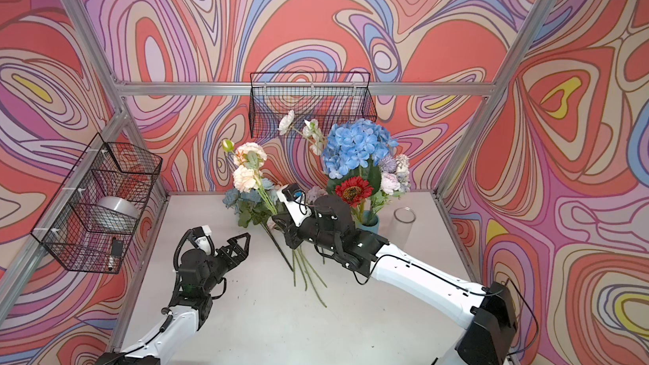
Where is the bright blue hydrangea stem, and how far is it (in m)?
(353, 143), 0.673 m
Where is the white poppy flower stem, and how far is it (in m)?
(310, 131), 0.807 m
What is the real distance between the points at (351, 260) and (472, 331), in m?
0.217
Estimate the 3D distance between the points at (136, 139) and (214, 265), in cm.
62.4
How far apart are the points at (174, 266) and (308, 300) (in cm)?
46.0
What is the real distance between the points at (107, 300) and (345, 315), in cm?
74.0
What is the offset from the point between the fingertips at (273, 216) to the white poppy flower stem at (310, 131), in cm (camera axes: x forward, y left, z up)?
6.4, -10.0, 23.8
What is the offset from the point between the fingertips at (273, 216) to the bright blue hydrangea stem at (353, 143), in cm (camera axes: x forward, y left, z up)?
-7.0, -18.9, 16.9
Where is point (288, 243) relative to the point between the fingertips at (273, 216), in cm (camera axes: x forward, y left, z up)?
-6.8, -4.0, -6.4
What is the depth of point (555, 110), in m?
0.732
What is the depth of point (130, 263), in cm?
101.8
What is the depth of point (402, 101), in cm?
99.9
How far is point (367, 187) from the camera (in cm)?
75.8
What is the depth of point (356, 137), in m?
0.670
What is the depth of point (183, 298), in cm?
65.8
